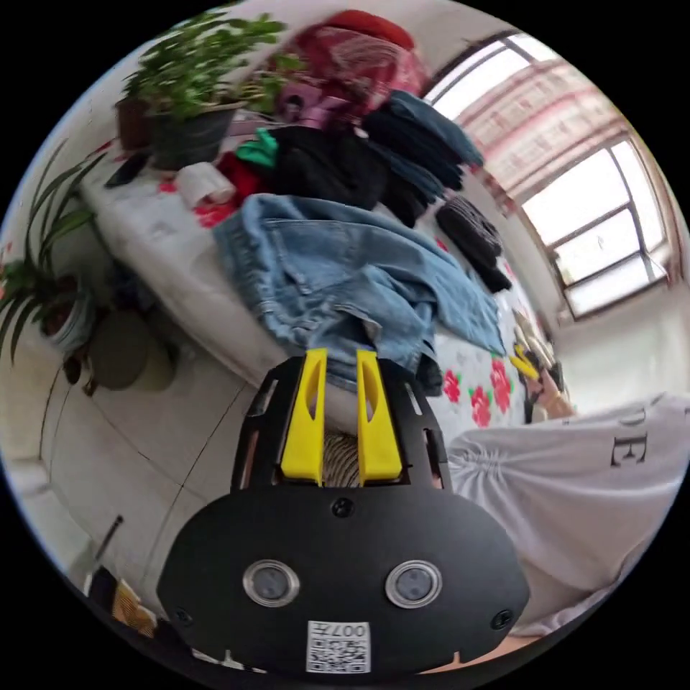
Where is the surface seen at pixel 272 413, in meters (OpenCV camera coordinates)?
(-0.031, 0.026, 0.078)

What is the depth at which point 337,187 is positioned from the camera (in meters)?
0.287

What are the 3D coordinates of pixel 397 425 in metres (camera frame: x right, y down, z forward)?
(0.020, 0.030, 0.077)

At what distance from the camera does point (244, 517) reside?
40 mm

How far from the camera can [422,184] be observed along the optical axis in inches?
18.43

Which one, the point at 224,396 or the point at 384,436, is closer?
the point at 384,436

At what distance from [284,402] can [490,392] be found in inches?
25.46

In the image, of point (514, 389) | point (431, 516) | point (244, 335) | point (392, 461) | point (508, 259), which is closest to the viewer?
point (431, 516)

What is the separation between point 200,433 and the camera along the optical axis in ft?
2.289

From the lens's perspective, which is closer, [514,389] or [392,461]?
[392,461]

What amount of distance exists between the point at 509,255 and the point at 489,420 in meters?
1.694

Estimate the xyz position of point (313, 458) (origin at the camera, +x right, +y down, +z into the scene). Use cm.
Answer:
(-1.2, 3.8, 6.4)

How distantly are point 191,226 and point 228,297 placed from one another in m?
0.149

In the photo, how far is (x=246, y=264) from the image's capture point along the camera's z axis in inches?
8.69

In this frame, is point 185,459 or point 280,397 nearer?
point 280,397

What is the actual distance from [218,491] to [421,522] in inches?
40.55

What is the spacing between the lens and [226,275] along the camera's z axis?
0.235 m

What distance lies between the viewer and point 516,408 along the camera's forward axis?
0.611 meters

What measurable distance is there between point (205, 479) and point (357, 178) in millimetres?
1161

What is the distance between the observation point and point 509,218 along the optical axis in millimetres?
1097

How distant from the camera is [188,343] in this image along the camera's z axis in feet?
2.517

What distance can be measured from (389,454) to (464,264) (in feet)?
2.799

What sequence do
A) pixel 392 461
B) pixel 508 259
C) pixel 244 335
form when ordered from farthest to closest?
1. pixel 508 259
2. pixel 244 335
3. pixel 392 461
